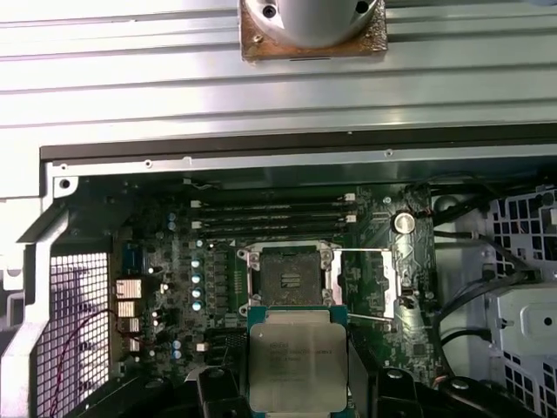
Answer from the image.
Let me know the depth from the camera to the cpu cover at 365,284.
33.7 cm.
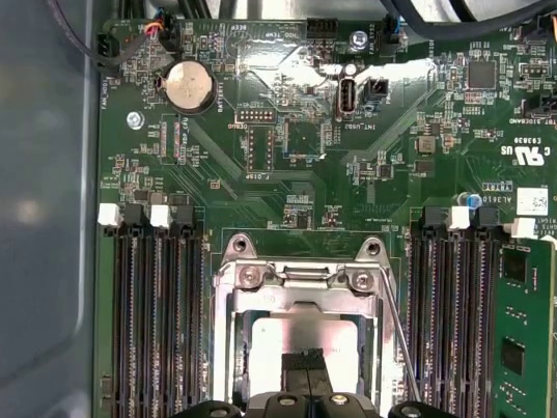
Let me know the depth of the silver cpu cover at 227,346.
17.3 cm.
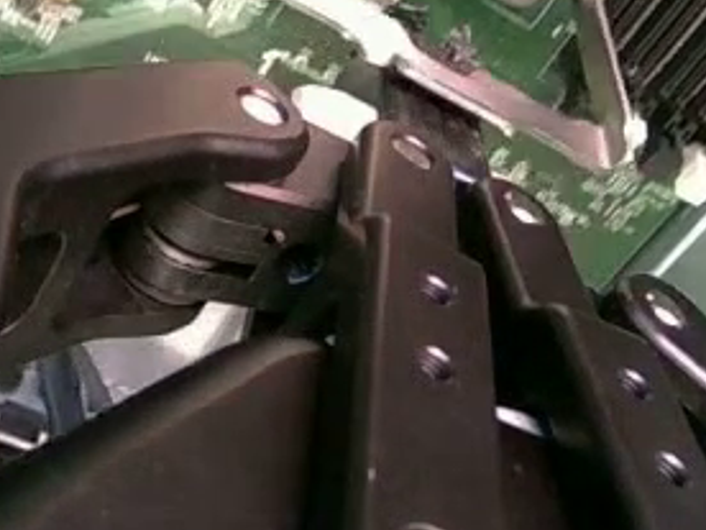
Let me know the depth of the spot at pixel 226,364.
8.5 cm.
